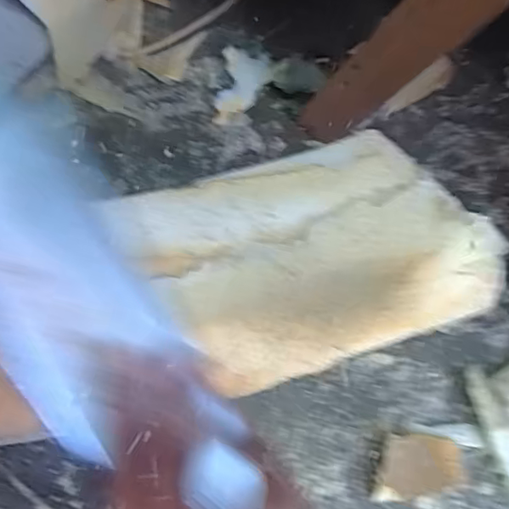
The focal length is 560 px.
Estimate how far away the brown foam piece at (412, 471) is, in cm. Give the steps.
Edges: (373, 476), (467, 477)
Actual size ≈ 8.5 cm
Apparent size = √((467 - 373)² + (477 - 476)²) = 94 px
Distance = focal length · actual size / apparent size = 560 · 8.5 / 94 = 50.6 cm
